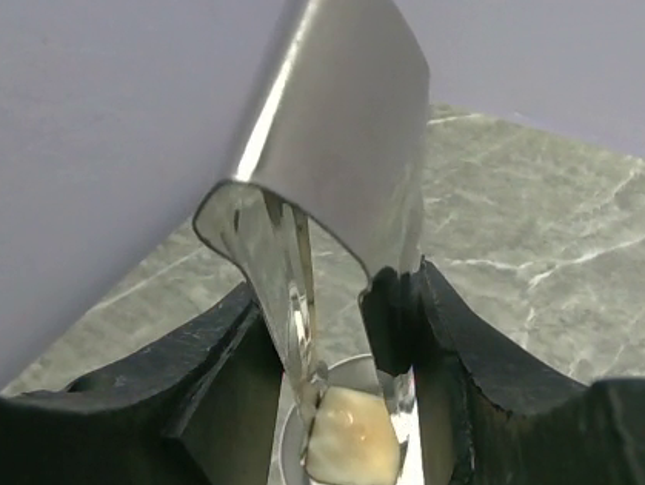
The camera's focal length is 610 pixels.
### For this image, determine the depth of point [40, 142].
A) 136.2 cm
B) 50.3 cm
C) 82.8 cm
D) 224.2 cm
B)

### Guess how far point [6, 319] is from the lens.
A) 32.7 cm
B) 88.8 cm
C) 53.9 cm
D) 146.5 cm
C)

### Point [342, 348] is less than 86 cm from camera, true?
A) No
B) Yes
B)

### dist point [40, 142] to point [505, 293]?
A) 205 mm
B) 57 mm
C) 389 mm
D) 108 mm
C)

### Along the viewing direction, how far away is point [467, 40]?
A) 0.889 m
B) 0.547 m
B)

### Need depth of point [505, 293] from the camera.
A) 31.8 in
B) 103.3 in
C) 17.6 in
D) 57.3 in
C)

